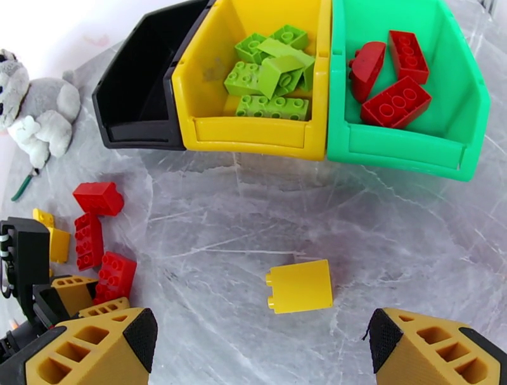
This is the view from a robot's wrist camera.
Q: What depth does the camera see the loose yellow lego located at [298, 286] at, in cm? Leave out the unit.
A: 16
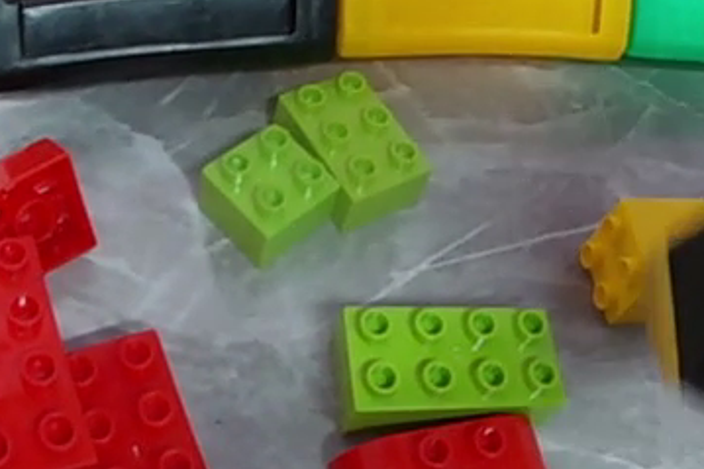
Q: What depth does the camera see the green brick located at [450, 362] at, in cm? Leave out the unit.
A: 23
